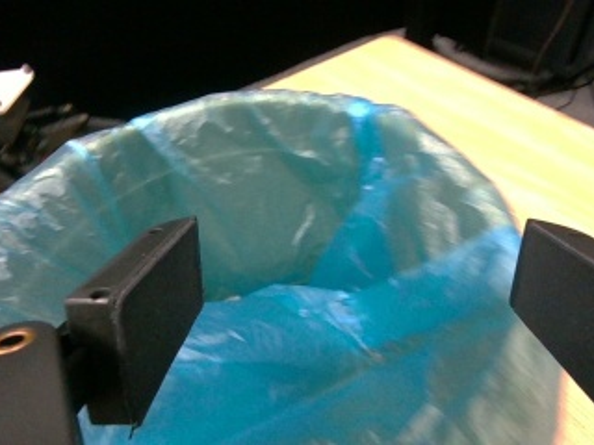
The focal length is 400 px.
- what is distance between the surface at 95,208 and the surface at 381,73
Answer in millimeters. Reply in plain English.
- The distance from the surface at 95,208 to the surface at 381,73 is 497 mm.
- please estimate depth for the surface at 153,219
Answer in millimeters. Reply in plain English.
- The depth of the surface at 153,219 is 227 mm.
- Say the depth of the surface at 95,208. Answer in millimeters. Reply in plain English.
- Seen from the camera, the surface at 95,208 lies at a depth of 206 mm.
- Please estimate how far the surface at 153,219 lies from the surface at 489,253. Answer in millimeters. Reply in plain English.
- The surface at 153,219 and the surface at 489,253 are 172 mm apart.
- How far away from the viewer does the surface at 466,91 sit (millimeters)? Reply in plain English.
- From the lens, the surface at 466,91 is about 532 mm away.
